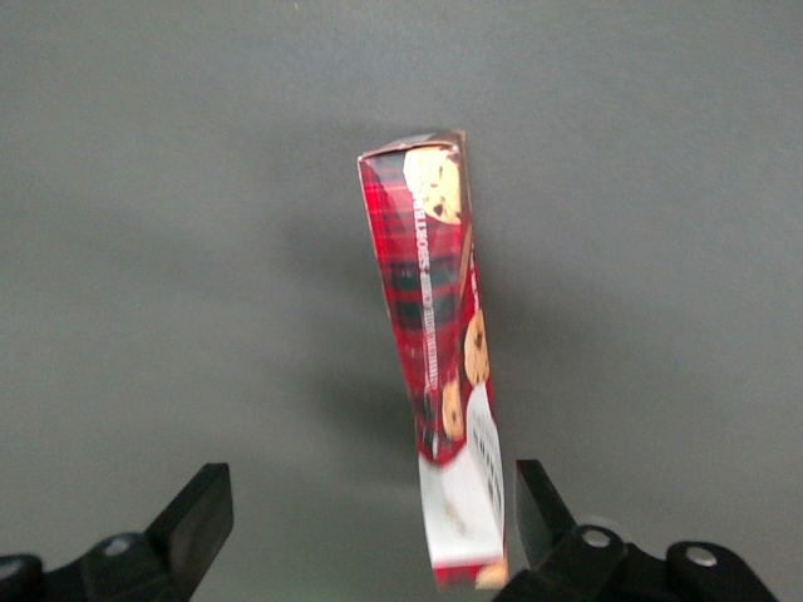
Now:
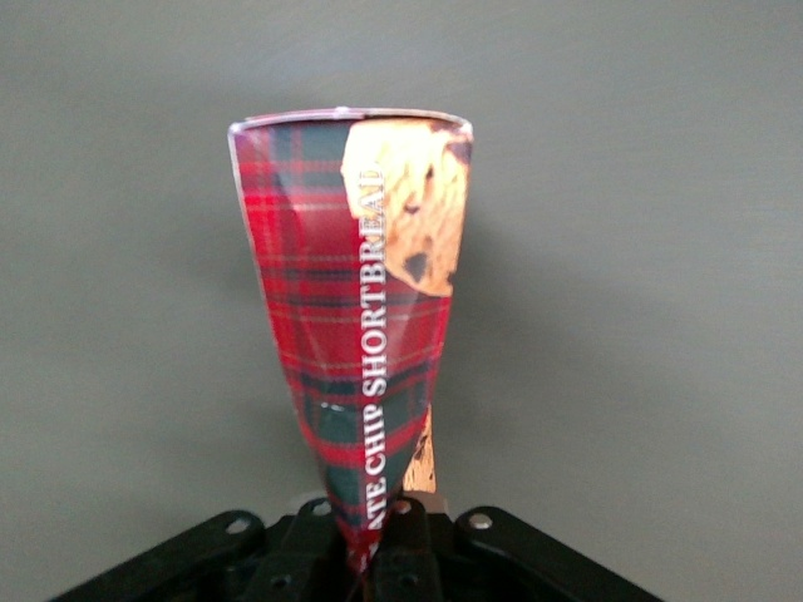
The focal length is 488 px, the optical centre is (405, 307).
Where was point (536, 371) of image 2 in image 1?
[634, 309]
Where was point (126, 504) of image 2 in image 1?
[309, 419]
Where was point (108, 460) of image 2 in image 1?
[299, 384]
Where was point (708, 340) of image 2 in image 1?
[779, 282]
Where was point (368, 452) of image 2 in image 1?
moved
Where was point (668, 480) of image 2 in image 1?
[745, 402]
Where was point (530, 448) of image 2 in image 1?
[627, 373]
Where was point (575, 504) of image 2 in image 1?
[664, 422]
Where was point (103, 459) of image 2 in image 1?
[295, 382]
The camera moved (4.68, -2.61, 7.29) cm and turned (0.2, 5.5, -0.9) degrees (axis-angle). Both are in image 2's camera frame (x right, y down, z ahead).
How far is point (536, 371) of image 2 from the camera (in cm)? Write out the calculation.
In image 1: (634, 309)
Lens distortion: small
Corrected for the turn = (634, 309) rotated by (-0.2, -5.5, 0.9) degrees = (579, 314)
Shift in y = 314 - 371 = -57 px
Pixels from centre = 314 - 307 = 7 px
Depth = (focal length * move down - pixels from centre * move ahead) / shift = (488 * (-2.61) - 7 * 7.29) / (-57) = (-1273.68 - 51.03) / (-57) = -1324.71 / (-57) = 23.2 cm
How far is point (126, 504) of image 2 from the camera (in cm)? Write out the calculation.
In image 1: (309, 419)
Lens distortion: small
Corrected for the turn = (309, 419) rotated by (-0.2, -5.5, 0.9) degrees = (257, 422)
Shift in x = 257 - 126 = 131 px
Pixels from centre = 257 - 405 = -148 px
Depth = (focal length * move right - pixels from centre * move ahead) / shift = (488 * 4.68 - (-148) * 7.29) / 131 = (2283.84 - (-1078.92)) / 131 = 3362.76 / 131 = 25.7 cm
